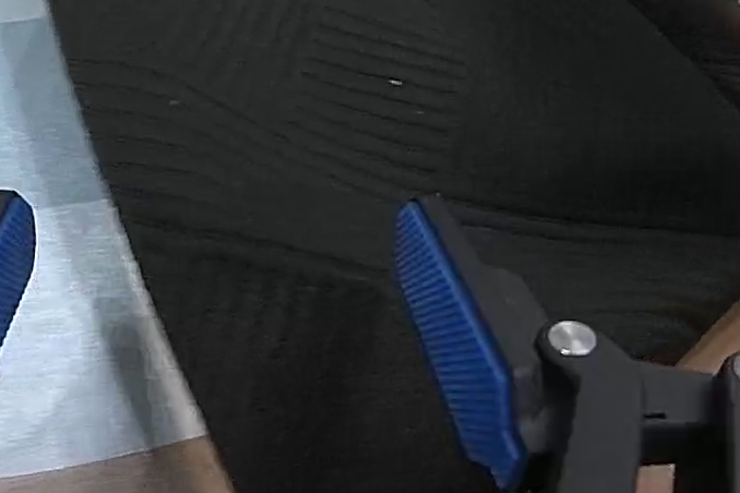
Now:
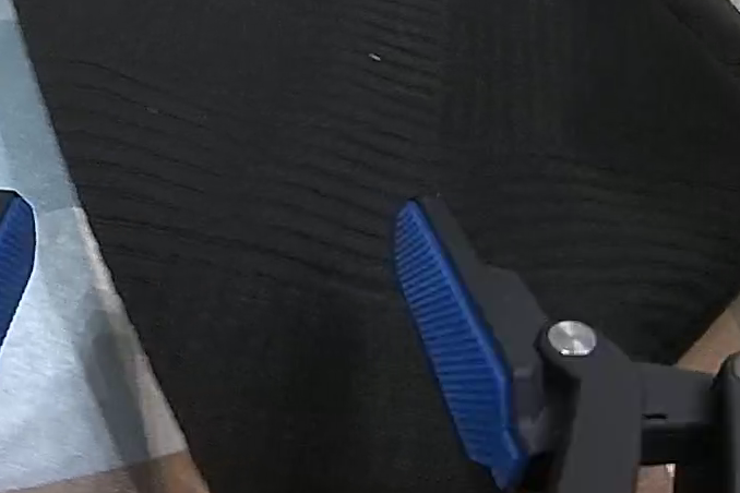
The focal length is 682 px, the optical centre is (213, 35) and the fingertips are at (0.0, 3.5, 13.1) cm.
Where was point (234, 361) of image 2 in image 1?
[246, 355]
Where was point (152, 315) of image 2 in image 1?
[172, 306]
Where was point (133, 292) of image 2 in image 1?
[156, 283]
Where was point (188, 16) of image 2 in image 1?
[216, 15]
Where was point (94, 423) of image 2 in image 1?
[117, 409]
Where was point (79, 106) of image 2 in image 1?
[102, 104]
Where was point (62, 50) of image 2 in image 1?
[88, 50]
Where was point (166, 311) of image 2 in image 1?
[183, 303]
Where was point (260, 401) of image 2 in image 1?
[270, 395]
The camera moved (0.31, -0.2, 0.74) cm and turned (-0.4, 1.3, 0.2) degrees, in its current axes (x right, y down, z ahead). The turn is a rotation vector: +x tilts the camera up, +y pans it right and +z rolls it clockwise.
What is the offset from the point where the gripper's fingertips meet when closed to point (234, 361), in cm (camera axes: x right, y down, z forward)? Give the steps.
In image 1: (246, 355)
Lens distortion: too large to triangulate
Estimated depth ≈ 14.5 cm
Right of the camera ≈ 0.5 cm
Down from the camera ≈ 7.6 cm
From the fingertips = (right, down, depth) - fingertips = (0.5, 7.6, 14.5) - (0.0, 3.5, 13.1) = (0.5, 4.1, 1.4) cm
Between the fingers? no
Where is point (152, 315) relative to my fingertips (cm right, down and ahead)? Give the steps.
In image 1: (172, 306)
Lens distortion: too large to triangulate
Estimated depth ≈ 15.0 cm
Right of the camera ≈ -1.4 cm
Down from the camera ≈ 6.6 cm
From the fingertips = (right, down, depth) - fingertips = (-1.4, 6.6, 15.0) - (0.0, 3.5, 13.1) = (-1.4, 3.1, 1.9) cm
Between the fingers? no
